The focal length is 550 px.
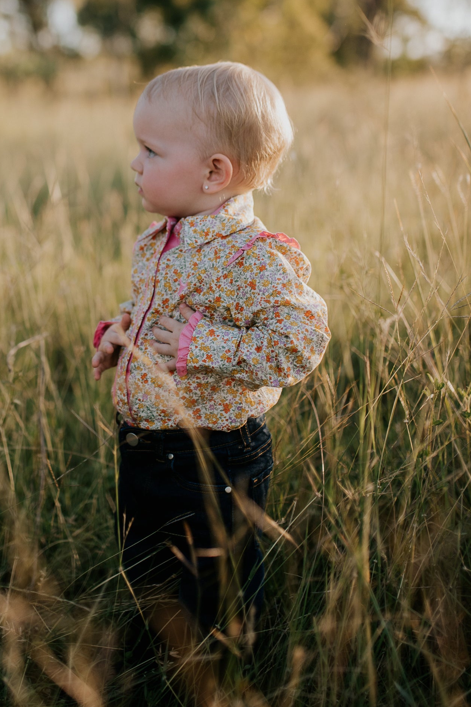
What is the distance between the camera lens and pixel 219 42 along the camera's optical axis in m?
19.2

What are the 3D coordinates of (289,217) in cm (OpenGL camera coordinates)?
(27, 67, -275)

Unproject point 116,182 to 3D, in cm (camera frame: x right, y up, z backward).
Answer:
(-116, 167, -537)

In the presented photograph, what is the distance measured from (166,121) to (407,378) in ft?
3.24

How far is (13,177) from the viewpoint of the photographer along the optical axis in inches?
181

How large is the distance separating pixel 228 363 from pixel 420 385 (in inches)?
31.3

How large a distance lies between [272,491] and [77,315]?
131 centimetres

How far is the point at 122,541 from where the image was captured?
147cm

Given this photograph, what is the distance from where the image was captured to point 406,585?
125cm

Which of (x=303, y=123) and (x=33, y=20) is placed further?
(x=33, y=20)

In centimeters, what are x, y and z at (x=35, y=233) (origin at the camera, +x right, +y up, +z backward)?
(-81, 49, -222)

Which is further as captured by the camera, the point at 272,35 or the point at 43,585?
the point at 272,35

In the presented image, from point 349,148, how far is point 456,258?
223 centimetres

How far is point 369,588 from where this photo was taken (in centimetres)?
109

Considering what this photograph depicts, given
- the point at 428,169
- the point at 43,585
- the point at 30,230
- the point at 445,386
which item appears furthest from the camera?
the point at 428,169

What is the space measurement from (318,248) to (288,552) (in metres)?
1.51

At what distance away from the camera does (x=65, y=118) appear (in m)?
8.62

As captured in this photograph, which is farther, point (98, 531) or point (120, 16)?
point (120, 16)

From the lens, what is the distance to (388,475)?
131cm

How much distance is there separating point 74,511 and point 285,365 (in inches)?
37.2

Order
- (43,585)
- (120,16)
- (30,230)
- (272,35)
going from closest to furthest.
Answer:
(43,585)
(30,230)
(272,35)
(120,16)

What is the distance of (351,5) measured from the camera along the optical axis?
55.5ft

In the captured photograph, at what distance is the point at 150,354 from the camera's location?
1.33 m
